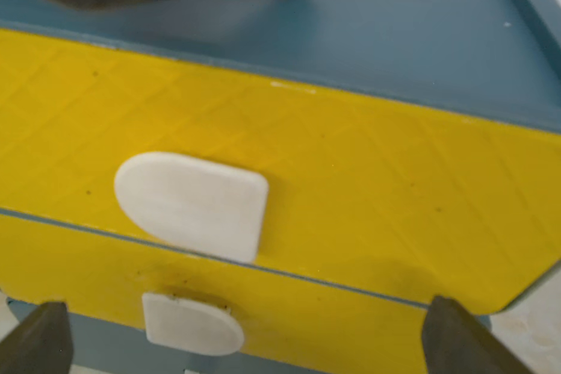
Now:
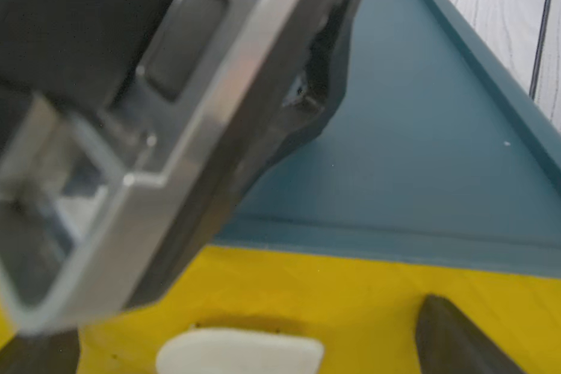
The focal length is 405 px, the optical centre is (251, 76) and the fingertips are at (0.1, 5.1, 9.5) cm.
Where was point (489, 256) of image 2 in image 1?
[453, 100]
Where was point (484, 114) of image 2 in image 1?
out of view
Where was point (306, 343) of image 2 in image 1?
[249, 175]
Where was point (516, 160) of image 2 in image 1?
[514, 39]
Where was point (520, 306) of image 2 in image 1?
[485, 173]
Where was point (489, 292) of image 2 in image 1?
[448, 151]
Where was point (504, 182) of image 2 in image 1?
[492, 52]
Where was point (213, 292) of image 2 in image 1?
[169, 124]
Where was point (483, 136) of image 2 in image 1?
[484, 16]
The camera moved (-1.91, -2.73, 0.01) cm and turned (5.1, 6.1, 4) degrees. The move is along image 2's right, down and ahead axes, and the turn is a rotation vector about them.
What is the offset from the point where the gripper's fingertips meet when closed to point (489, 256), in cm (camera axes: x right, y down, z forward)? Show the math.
In image 1: (453, 100)
Lens distortion: small
With the camera's turn undone = (453, 100) rotated by (-5.1, -6.1, -4) degrees = (405, 122)
Disparity in y = 122 - 256 = -134 px
Pixels from centre = 122 - 76 = 46 px
Depth = (focal length × move down - pixels from centre × move ahead) / disparity = (405 × (-2.73) - 46 × 0.01) / (-134) = (-1105.65 - 0.46) / (-134) = -1106.11 / (-134) = 8.3 cm
Right of the camera ≈ 4.9 cm
Down from the camera ≈ 3.4 cm
Offset = (right, down, depth) - fingertips = (4.9, 3.4, 8.3) - (0.1, 5.1, 9.5) = (4.8, -1.7, -1.2) cm
Would closing now pinch that exact spot? no
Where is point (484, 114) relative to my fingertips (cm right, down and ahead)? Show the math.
In image 1: out of view, so can't triangulate
Estimated depth ≈ 13.2 cm
Right of the camera = (x - centre x) × depth / focal length = (484 - 251) × 13.2 / 405 = 7.6 cm
Down from the camera = (y - centre y) × depth / focal length = (114 - 76) × 13.2 / 405 = 1.2 cm
Offset = (right, down, depth) - fingertips = (7.6, 1.2, 13.2) - (0.1, 5.1, 9.5) = (7.5, -3.9, 3.7) cm
Would closing now pinch that exact spot? no
